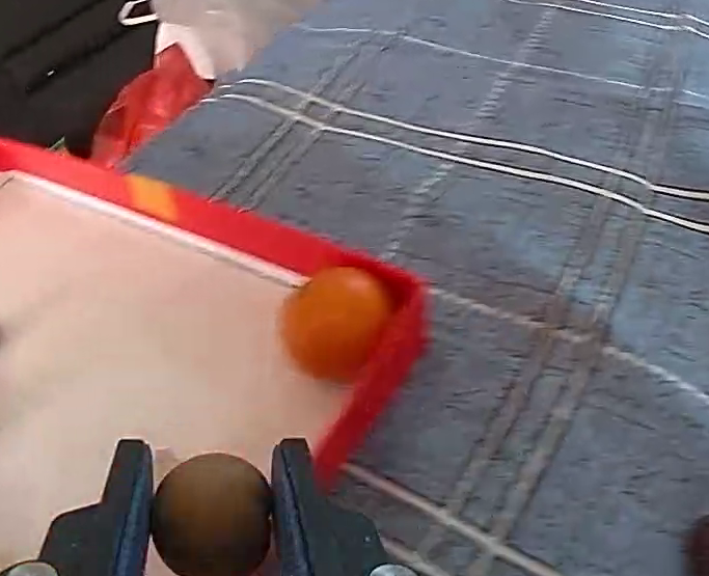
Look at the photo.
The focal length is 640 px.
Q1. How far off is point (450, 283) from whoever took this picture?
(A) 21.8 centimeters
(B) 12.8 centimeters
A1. A

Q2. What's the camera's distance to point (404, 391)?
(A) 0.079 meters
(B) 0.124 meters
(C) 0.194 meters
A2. C

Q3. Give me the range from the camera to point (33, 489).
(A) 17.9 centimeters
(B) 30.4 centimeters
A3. A

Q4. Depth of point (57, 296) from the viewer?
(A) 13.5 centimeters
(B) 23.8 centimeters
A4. B

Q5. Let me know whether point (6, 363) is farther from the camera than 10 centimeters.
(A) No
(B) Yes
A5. B

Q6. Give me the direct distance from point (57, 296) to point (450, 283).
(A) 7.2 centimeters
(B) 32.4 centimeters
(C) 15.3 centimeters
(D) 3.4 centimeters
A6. C

